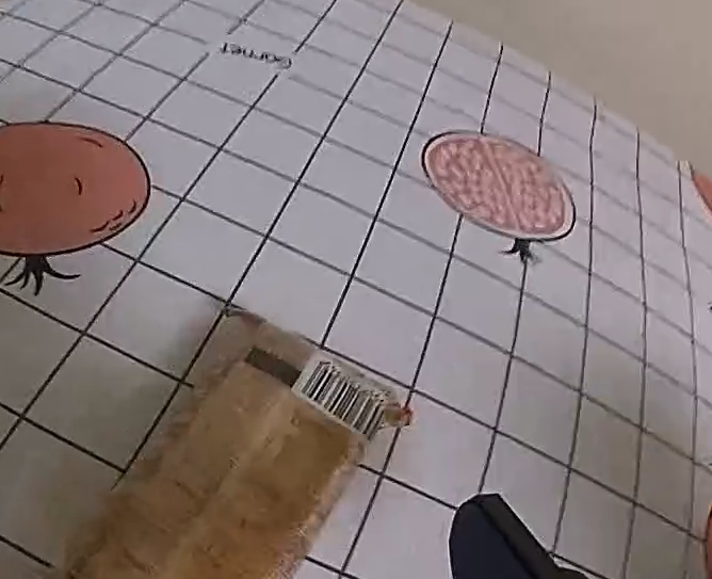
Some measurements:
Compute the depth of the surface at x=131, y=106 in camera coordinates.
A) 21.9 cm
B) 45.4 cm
A
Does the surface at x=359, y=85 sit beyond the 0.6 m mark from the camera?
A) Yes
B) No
B
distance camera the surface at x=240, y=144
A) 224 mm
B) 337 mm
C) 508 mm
A
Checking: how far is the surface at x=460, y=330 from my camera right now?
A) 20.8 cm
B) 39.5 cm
A
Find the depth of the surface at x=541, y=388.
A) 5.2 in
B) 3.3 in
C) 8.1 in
C
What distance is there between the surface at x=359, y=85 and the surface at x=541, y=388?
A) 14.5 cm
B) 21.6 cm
A
